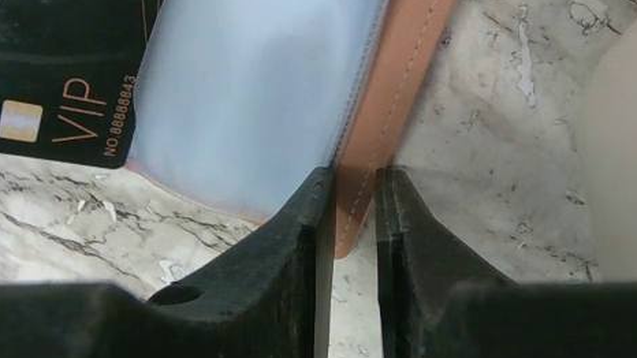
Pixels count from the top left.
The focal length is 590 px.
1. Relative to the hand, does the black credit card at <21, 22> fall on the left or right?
Going by the photo, left.
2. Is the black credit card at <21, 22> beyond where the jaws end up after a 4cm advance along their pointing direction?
No.
